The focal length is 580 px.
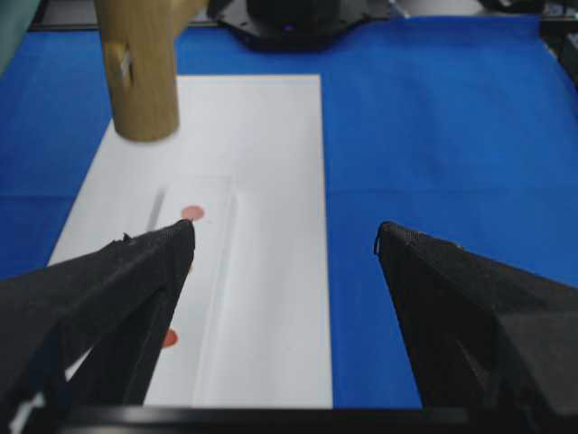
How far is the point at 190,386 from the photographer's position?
14.48 inches

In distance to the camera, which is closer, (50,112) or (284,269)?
(284,269)

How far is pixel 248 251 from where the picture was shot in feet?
1.561

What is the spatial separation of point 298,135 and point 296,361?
26.7 centimetres

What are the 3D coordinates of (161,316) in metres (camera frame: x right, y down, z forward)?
(-0.029, 0.025, 0.142)

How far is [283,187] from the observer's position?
53.4 centimetres

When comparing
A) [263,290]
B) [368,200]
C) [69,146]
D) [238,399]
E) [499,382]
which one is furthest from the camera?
[69,146]

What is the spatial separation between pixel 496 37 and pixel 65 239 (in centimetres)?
58.0

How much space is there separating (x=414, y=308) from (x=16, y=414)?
90 mm

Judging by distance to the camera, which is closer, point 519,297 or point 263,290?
point 519,297

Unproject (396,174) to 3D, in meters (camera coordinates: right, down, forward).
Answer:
(0.112, -0.037, 0.546)

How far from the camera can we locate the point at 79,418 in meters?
0.097

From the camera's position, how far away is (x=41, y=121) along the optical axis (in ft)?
2.041

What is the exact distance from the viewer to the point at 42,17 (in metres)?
0.816

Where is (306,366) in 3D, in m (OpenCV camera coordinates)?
(0.019, 0.105, 0.397)

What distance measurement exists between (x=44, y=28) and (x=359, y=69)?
0.431 m

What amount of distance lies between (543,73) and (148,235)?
0.654 metres

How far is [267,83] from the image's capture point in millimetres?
667

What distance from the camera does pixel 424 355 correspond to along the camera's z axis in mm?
130

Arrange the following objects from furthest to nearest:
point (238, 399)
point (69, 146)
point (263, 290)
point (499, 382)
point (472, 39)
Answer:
point (472, 39) → point (69, 146) → point (263, 290) → point (238, 399) → point (499, 382)

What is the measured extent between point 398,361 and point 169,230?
0.291 m

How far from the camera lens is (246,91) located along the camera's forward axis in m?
0.654
